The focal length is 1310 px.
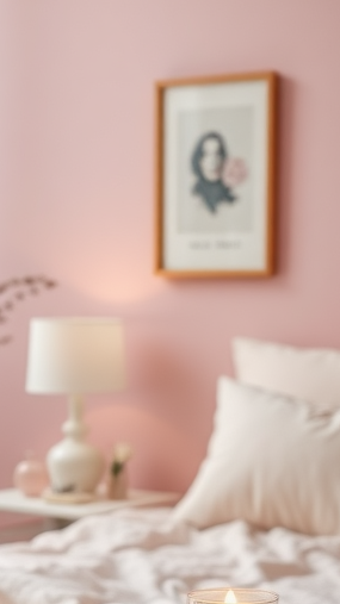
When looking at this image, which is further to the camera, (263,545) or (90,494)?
(90,494)

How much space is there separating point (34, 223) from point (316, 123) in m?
1.03

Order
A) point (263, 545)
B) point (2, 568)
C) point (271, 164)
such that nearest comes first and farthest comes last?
point (2, 568) → point (263, 545) → point (271, 164)

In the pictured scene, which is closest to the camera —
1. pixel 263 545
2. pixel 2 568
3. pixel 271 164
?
pixel 2 568

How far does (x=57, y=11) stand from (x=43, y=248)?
74 cm

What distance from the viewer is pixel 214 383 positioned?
3.88 m

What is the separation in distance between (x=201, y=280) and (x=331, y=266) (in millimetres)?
425

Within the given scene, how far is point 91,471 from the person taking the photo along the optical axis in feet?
12.5

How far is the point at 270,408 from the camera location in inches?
128

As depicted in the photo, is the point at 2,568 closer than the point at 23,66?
Yes

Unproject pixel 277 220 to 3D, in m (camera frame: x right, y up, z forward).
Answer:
(0.31, 0.23, 3.80)

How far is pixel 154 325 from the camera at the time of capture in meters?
4.01

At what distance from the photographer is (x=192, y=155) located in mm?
3929

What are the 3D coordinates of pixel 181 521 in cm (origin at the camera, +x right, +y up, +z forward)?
(3, -53, 316)

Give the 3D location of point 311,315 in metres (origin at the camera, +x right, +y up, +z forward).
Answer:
(0.40, -0.04, 3.73)

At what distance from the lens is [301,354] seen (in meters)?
3.54

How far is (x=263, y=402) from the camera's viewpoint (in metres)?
3.29

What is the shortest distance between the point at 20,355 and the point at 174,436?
63 centimetres

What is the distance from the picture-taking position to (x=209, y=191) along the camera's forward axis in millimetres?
3906

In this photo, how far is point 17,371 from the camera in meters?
4.27

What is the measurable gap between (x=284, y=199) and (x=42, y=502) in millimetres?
1113

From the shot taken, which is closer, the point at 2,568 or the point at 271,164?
the point at 2,568

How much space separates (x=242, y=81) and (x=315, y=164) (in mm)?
331
